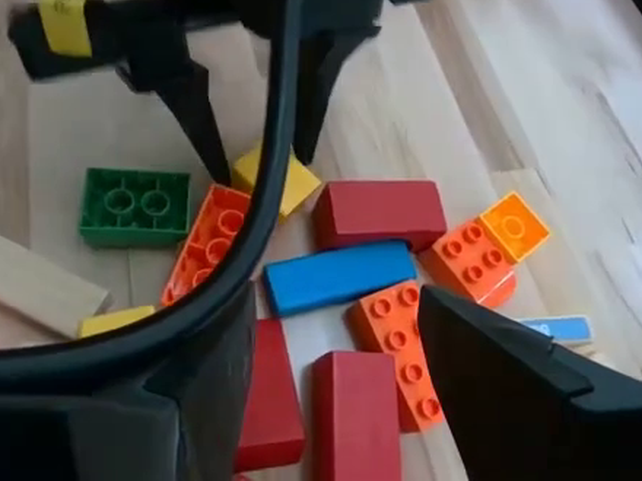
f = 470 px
From the hand's current position, the green block at (136, 201) is to the left.
To land the fingertips on the red block at (356, 438), translate the gripper 13mm right, 90mm down and 50mm forward.
In this image, the depth of the blue block at (314, 282) is roughly 227mm.
The horizontal offset in the image from the tool tip to the blue block at (314, 282) is 3mm left.
In the pointing direction, the distance still to close between the jaws and the green block at (136, 201) is 118mm.
